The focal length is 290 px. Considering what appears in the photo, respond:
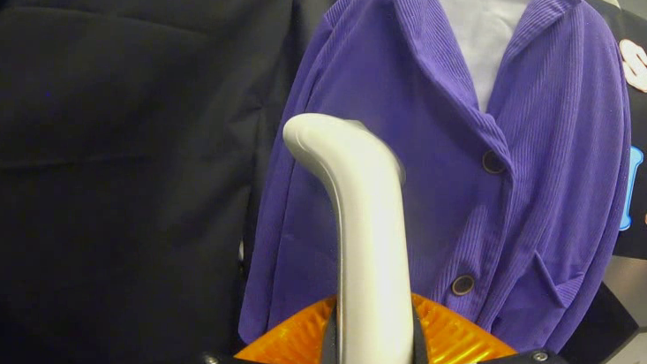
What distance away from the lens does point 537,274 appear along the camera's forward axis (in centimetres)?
17.6

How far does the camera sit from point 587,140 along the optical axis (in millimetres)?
176

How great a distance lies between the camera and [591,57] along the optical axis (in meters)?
0.163

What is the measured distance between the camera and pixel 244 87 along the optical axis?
791 mm

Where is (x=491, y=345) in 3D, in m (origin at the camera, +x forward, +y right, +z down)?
(0.075, 0.056, 0.069)

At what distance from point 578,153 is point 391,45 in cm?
20.4

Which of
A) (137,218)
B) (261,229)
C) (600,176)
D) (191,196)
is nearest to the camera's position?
(600,176)

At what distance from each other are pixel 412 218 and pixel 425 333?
15.1 centimetres

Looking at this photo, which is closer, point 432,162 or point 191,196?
point 432,162

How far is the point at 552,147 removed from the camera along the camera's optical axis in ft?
0.599

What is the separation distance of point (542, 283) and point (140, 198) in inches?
32.13

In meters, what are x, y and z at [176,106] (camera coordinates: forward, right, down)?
(0.661, -0.392, -0.215)

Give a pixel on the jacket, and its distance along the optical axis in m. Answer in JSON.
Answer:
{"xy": [436, 152], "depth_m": 0.221}

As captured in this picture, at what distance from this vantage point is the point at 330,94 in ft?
0.840

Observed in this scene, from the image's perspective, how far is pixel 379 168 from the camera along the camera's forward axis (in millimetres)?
140

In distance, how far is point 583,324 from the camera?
0.774ft

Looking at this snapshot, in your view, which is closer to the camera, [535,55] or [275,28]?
[535,55]

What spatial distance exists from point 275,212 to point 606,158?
0.334 metres

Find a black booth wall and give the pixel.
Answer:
[109, 152]
